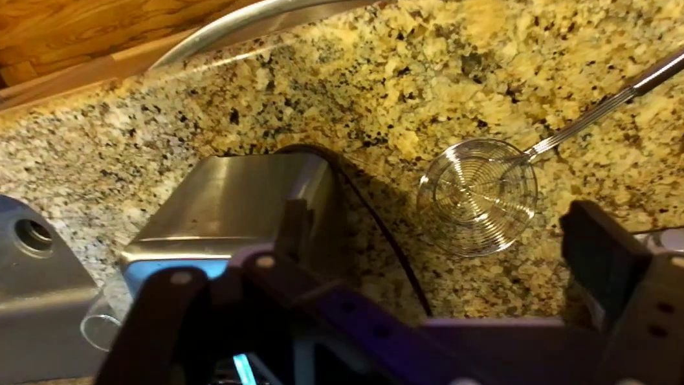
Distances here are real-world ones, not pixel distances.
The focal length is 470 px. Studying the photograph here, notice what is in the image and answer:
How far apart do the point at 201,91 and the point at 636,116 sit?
0.48m

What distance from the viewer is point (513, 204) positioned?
570 mm

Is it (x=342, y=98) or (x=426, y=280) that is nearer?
(x=342, y=98)

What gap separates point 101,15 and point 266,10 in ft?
3.67

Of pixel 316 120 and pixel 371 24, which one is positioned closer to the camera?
pixel 371 24

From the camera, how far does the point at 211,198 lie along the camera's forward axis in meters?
0.50

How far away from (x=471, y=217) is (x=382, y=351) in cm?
53.1

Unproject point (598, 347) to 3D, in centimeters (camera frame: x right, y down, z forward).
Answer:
(4.9, 3.0, 9.1)

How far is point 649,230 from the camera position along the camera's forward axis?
56.1 cm

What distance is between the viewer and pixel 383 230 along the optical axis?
60.0 cm

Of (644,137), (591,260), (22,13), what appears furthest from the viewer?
(22,13)

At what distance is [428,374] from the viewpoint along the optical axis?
73 millimetres

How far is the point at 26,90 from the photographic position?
4.500ft

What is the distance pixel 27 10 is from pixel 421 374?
6.061 feet

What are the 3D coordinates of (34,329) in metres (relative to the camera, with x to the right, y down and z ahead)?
(-0.693, 0.309, 1.093)

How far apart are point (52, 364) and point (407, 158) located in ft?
2.81

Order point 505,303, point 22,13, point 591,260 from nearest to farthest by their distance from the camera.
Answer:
point 591,260, point 505,303, point 22,13

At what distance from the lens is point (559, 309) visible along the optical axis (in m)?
0.65

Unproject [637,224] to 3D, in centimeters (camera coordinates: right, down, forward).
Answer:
(35.1, 3.8, 56.1)

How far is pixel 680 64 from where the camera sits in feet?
1.47

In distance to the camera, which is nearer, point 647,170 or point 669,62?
point 669,62

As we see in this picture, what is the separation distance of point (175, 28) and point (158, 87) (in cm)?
99.6

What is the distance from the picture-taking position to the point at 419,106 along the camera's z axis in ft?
1.74
